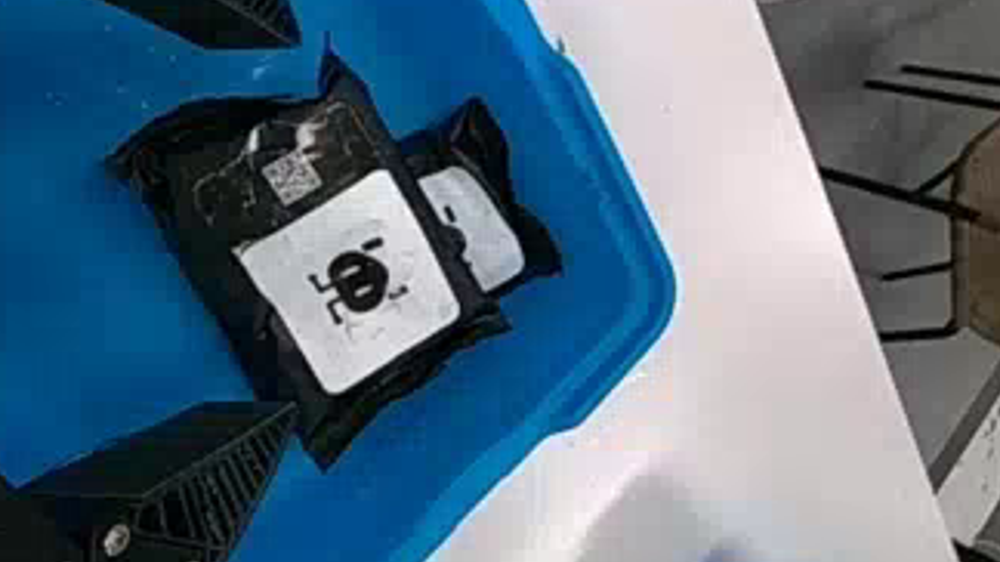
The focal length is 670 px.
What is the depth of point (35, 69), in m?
0.21
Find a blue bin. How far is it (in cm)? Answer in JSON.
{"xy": [103, 347], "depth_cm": 23.3}
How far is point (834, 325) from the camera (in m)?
0.48
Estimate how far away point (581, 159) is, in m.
0.26
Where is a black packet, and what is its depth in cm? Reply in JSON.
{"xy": [322, 257], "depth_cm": 23.1}
